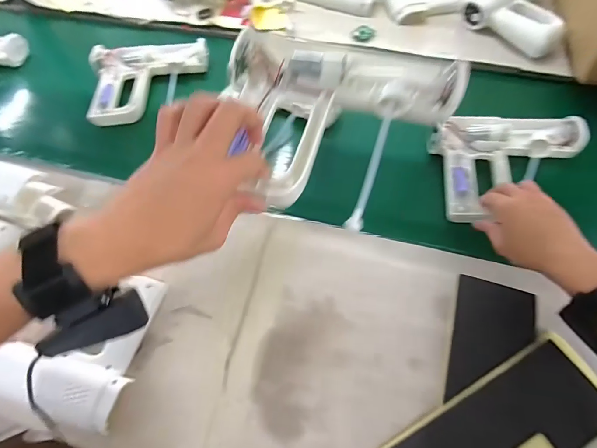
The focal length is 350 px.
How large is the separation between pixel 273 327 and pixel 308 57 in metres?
0.315

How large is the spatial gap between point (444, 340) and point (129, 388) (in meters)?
0.385

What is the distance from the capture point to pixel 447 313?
17.63 inches

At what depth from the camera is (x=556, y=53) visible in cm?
65.8

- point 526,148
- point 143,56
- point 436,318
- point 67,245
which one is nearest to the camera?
point 67,245

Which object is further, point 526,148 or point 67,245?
point 526,148

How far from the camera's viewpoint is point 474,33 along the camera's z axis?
0.712m

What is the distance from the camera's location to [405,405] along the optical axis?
39.8 centimetres

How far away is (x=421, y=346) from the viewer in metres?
0.428

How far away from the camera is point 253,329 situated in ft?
1.450

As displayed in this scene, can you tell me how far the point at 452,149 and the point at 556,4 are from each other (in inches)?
17.59

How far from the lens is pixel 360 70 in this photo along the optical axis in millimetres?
333

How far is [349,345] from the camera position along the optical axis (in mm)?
424

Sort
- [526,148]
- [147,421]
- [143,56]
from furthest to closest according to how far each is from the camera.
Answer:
[143,56], [526,148], [147,421]

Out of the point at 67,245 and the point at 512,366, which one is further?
the point at 512,366

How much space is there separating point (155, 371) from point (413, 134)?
0.534 metres

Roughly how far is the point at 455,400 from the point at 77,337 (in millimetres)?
385

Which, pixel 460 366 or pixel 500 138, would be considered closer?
pixel 460 366

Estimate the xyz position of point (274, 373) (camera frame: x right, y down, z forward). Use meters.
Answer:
(-0.030, 0.182, 0.421)

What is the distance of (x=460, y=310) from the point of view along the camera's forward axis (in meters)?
0.449

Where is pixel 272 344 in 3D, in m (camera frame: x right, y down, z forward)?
(-0.034, 0.152, 0.435)

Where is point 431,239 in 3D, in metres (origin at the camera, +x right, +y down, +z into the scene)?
(0.197, 0.023, 0.537)

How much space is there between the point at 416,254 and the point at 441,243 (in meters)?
0.073
